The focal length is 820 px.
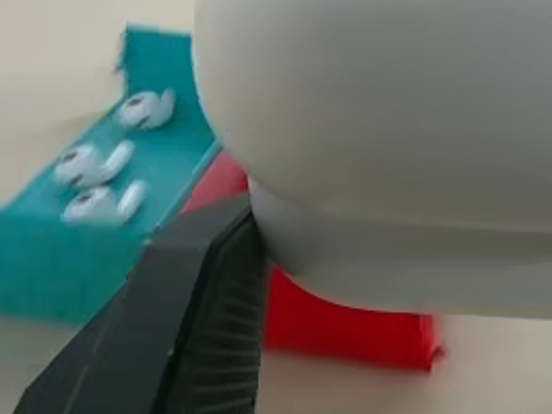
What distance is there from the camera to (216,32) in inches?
3.03

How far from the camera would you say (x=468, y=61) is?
2.66 inches

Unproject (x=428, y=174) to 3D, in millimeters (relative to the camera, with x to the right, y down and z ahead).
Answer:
(13, -3, 71)

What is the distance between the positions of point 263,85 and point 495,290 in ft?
0.110

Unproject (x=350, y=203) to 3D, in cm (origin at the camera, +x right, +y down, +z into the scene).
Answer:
(0.7, 0.0, 7.6)

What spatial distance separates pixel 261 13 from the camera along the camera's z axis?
74 mm

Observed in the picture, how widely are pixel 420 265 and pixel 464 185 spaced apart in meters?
0.016

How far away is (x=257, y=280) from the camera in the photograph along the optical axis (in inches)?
3.52

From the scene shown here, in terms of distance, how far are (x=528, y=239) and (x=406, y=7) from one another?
0.027m

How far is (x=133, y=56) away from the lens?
0.377 m

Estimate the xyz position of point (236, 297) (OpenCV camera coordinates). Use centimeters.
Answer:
(-0.4, 0.9, 8.3)

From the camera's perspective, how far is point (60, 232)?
229 mm

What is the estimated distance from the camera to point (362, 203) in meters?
0.075

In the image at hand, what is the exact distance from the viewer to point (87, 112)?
36.7 cm

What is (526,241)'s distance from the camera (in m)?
0.080
